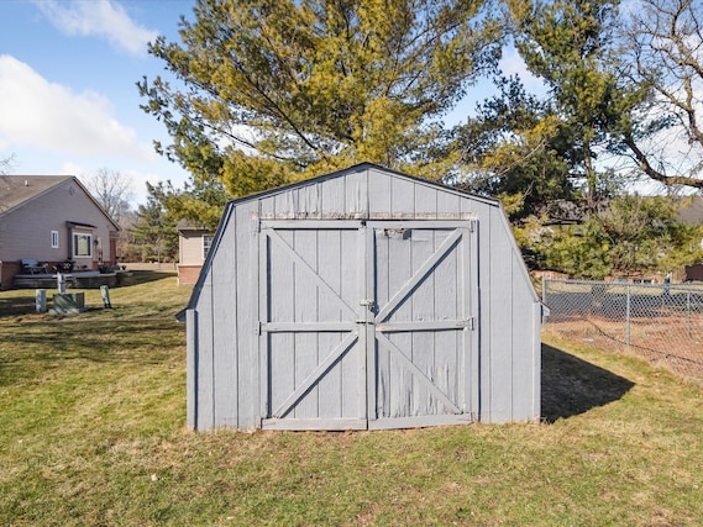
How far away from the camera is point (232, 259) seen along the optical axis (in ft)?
16.2

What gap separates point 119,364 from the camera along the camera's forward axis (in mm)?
8165

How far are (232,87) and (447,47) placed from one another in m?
4.86

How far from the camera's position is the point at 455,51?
10.2 meters

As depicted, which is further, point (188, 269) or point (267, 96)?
point (188, 269)

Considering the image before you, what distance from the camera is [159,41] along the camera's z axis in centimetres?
1036

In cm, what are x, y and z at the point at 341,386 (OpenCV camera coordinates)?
(-11, 139, 499)

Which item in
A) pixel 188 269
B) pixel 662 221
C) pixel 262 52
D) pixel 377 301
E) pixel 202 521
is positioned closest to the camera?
pixel 202 521

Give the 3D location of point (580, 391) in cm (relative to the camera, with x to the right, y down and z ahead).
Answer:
(343, 193, 655)

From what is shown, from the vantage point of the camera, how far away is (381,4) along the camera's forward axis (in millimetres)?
9274

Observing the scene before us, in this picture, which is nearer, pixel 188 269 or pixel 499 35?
pixel 499 35

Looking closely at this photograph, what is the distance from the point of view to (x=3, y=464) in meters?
4.37

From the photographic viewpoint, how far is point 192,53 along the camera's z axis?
10.2 meters

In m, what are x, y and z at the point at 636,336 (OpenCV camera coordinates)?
(6.99, 1.79, 10.65)

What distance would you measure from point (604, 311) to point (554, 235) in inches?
156

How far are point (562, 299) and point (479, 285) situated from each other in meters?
11.6

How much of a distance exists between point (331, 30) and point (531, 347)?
8.38m

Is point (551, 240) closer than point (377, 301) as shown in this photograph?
No

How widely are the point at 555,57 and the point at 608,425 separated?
10.1m

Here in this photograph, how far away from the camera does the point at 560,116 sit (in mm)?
11837

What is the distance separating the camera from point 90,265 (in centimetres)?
2723

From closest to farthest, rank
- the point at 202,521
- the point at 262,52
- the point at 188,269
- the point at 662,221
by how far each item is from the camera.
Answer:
the point at 202,521 → the point at 262,52 → the point at 662,221 → the point at 188,269

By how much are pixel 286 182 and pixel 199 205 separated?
222cm
